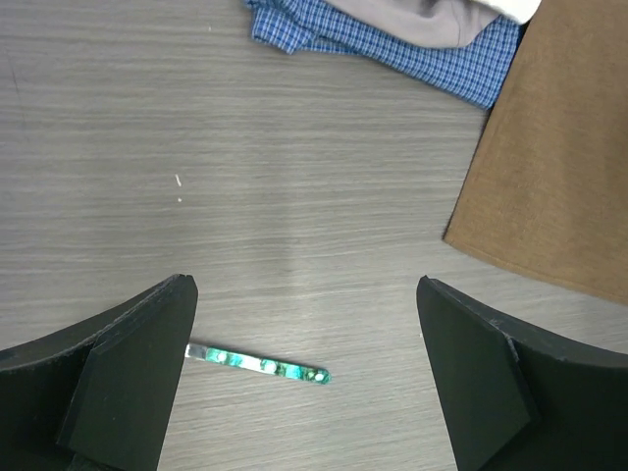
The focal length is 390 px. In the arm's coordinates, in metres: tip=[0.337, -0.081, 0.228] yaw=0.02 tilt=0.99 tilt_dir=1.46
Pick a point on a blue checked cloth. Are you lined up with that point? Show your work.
Blue checked cloth: at (472, 73)
Going straight down, the gripper lands at: (262, 279)
Offset right in the image ≈ 0.204 m
Offset up in the image ≈ 0.207 m
Image right, in the arm's axes = (cos(yaw), sin(yaw)) = (cos(0.02), sin(0.02)) = (1.000, 0.020)
Image up, in the arm's axes = (-sin(yaw), cos(yaw)) = (-0.020, 1.000)
Move = offset right × image right + offset up × image up = 0.204 × (1.000, 0.020) + 0.207 × (-0.020, 1.000) = (0.200, 0.211) m
Target = tip + move = (0.337, -0.081) + (0.200, 0.211) = (0.537, 0.130) m
Distance to move = √(0.200² + 0.211²) = 0.291 m
Lined up (within 0.02 m)? 0.291 ≥ 0.02, so no
